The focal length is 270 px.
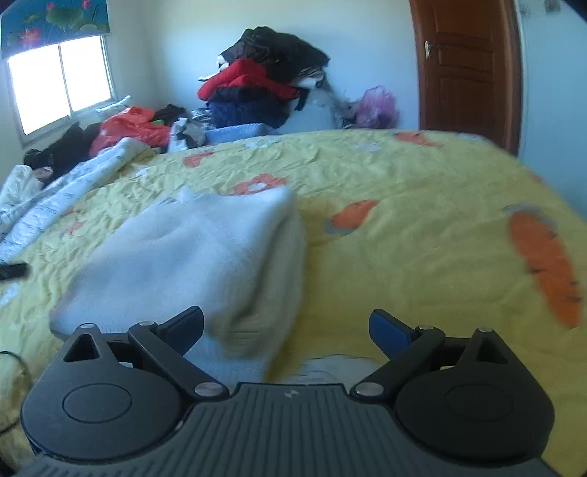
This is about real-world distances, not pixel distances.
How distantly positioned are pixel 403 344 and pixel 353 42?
7.758ft

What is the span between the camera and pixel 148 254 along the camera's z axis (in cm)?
22.6

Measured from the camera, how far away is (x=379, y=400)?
0.05 meters

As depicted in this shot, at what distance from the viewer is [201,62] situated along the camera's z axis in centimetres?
208.1

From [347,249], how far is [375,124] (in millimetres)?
1865

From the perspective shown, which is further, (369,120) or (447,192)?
(369,120)

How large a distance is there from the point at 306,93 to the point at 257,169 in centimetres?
152.1

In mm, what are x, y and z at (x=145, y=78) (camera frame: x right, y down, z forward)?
(-1557, -1787, 2191)

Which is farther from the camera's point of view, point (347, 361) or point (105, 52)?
point (105, 52)

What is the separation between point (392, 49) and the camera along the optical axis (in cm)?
164.7

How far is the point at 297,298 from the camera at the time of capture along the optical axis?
0.23m

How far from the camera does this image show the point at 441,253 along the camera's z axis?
25.3 centimetres

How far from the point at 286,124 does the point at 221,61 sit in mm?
805

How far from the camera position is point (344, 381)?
0.561ft

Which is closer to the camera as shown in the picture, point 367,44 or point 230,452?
point 230,452

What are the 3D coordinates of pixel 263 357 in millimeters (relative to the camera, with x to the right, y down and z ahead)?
(-19, 73, 170)

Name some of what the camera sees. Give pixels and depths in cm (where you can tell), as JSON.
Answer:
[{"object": "window", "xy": [59, 84]}, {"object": "brown door", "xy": [466, 69], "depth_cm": 150.5}, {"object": "folded white knit sweater", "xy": [191, 257], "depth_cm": 21.6}, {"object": "yellow flowered bedsheet", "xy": [403, 219], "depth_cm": 31.0}]

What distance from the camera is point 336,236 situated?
12.14 inches
